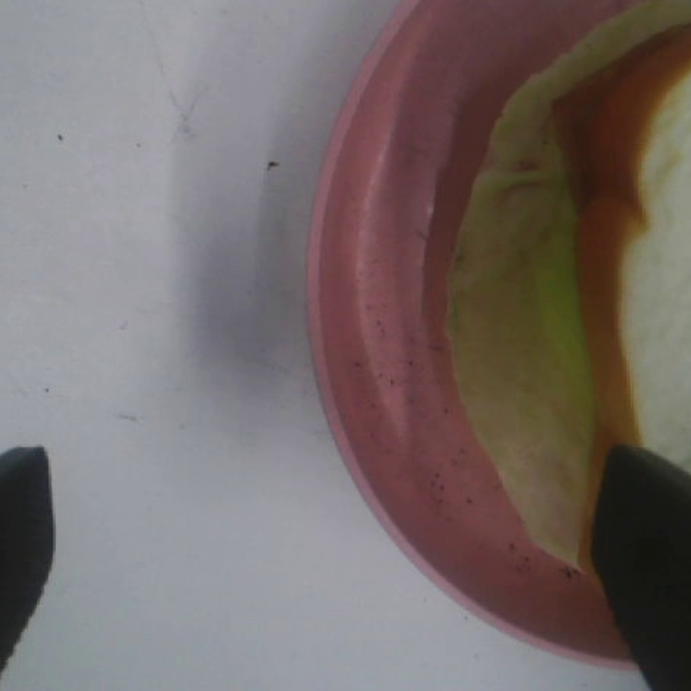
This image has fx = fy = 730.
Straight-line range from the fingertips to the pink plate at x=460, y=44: 12.6 cm.
